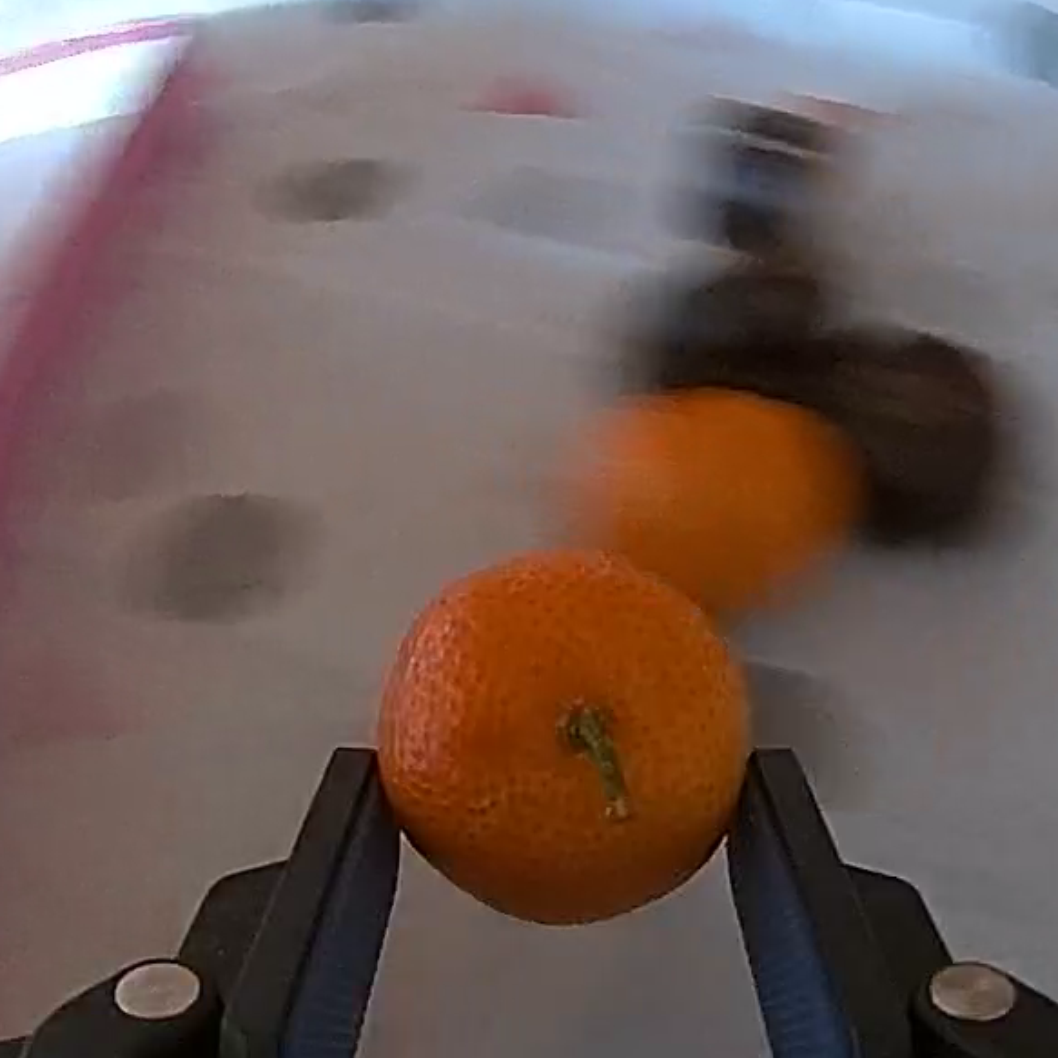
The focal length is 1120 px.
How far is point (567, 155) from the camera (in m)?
0.287
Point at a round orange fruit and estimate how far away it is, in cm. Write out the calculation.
Location: (559, 734)
Edge pixels: (397, 653), (728, 819)
Size in the image = sqrt((728 - 397)^2 + (819 - 653)^2) = 370 px
Actual size: about 3.7 cm
Distance = focal length * actual size / size in the image = 1120 * 3.7 / 370 = 11.2 cm
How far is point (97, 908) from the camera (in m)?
0.158
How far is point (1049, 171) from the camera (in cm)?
27.0
